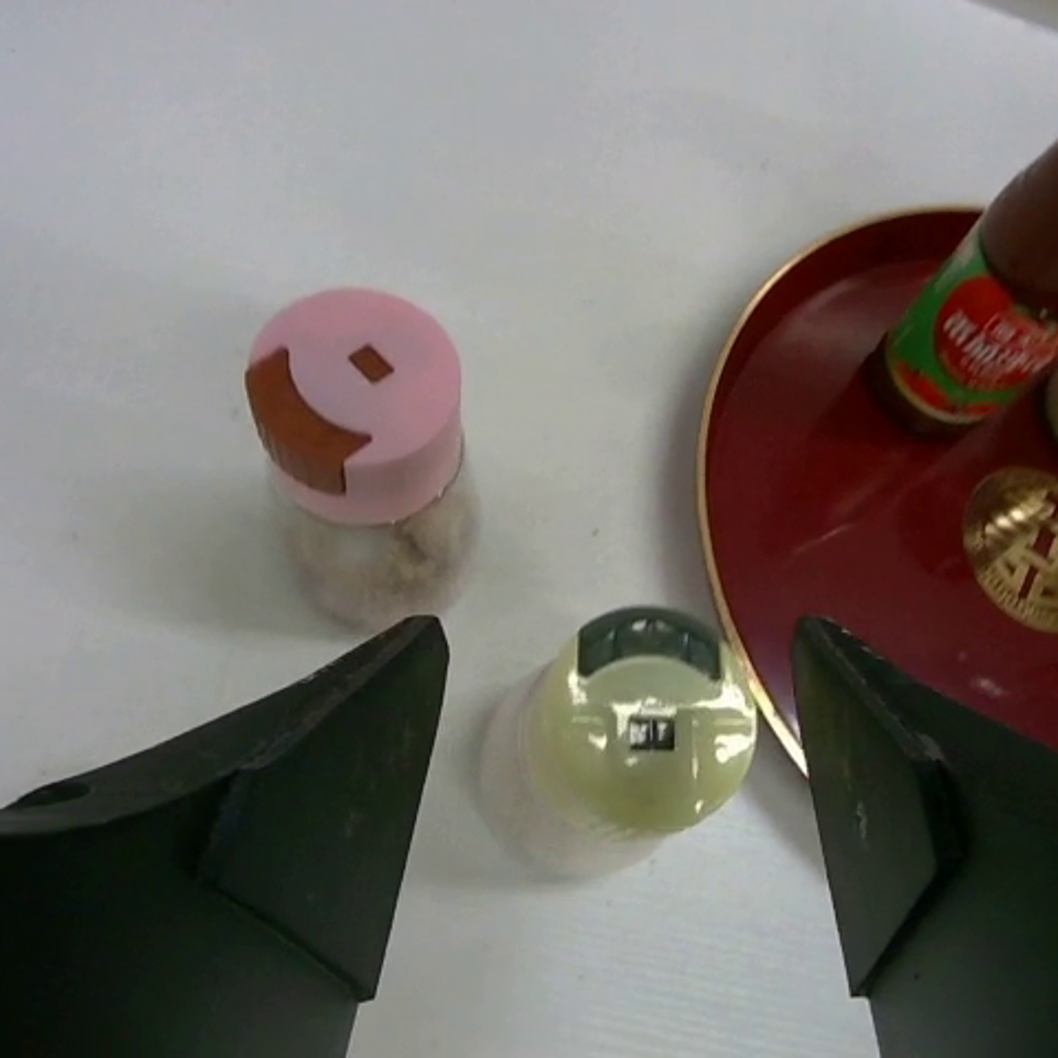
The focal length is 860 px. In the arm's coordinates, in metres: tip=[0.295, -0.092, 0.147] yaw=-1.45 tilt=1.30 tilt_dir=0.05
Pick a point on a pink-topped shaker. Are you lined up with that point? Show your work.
Pink-topped shaker: at (353, 369)
Where the gripper would land if it went straight down: (583, 680)
Error right in the picture: about -0.054 m
Error up in the picture: about 0.068 m
Picture right, in the arm's axes = (cos(yaw), sin(yaw)) = (cos(-1.45), sin(-1.45)) = (0.121, -0.993)
Picture up, in the arm's axes = (-sin(yaw), cos(yaw)) = (0.993, 0.121)
Move = error right * picture right + error up * picture up = -0.054 * (0.121, -0.993) + 0.068 * (0.993, 0.121) = (0.061, 0.062) m
Goal = tip + move = (0.295, -0.092) + (0.061, 0.062) = (0.356, -0.030) m
Distance to move = sqrt(0.061^2 + 0.062^2) = 0.087 m
Lined up (within 0.02 m)? 0.087 >= 0.02, so no
